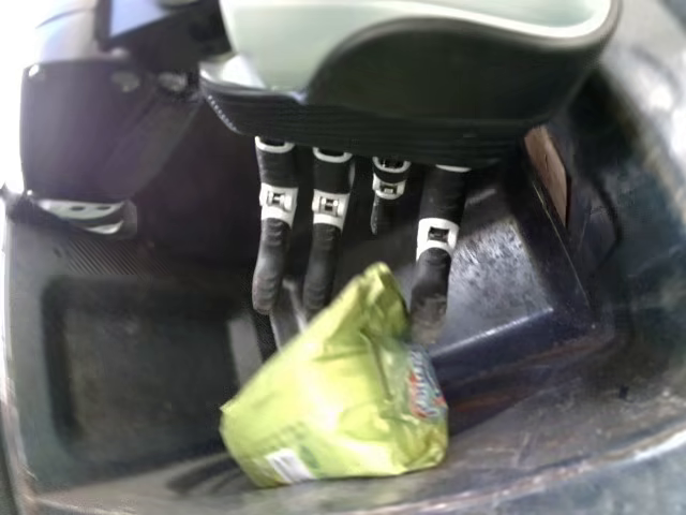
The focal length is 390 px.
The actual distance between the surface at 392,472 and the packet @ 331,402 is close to 0.024 m.
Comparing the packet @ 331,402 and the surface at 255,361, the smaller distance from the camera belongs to the packet @ 331,402.
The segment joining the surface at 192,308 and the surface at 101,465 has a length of 0.168 m.
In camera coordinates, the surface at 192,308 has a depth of 0.343 m.
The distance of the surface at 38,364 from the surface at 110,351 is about 0.063 m.
